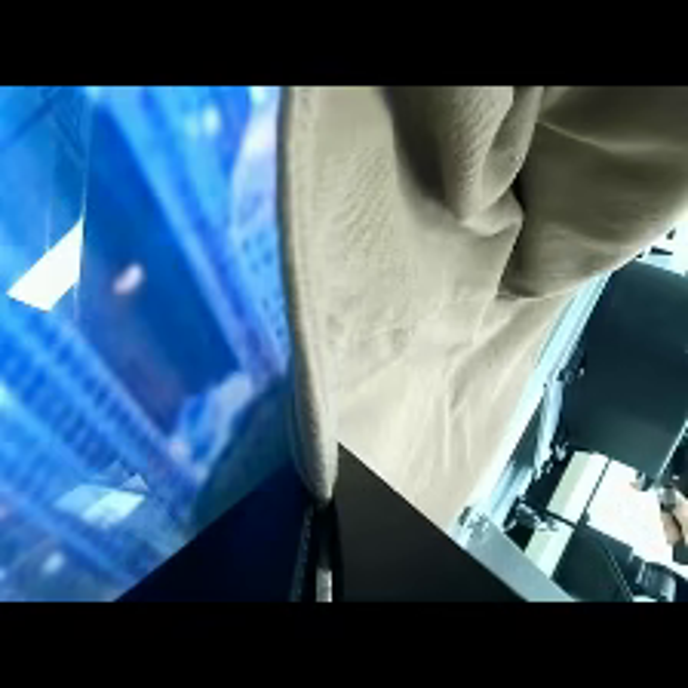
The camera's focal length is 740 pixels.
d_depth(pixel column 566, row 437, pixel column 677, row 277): 8.4 centimetres
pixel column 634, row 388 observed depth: 43.2 centimetres
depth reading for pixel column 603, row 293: 43.4 centimetres
